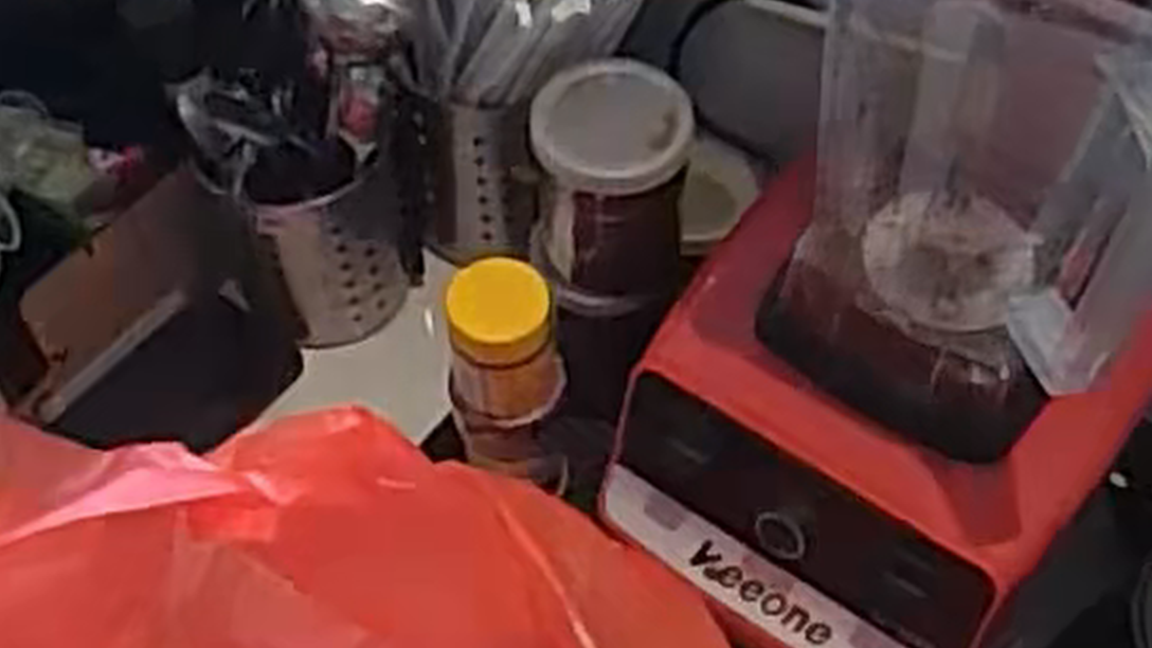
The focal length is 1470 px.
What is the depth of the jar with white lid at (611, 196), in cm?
67.5
